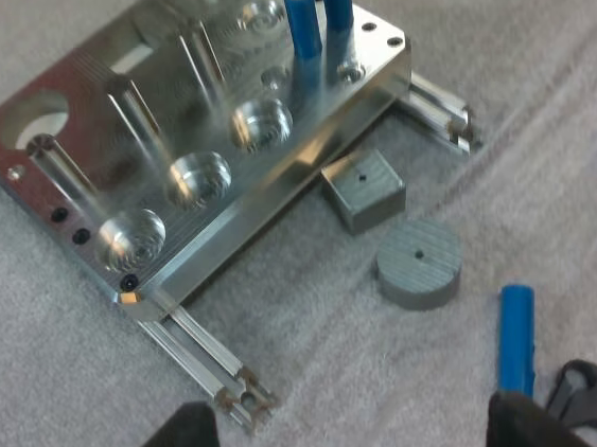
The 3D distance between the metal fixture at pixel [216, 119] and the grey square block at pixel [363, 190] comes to 10.1 centimetres.
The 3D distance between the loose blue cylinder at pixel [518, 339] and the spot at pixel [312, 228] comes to 14.6 centimetres.
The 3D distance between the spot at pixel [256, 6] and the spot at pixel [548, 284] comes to 26.6 centimetres.
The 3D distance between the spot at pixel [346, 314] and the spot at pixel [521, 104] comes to 19.4 centimetres.
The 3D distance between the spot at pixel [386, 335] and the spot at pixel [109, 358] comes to 16.9 centimetres.
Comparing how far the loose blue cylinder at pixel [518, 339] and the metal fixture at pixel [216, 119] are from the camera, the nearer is the loose blue cylinder.
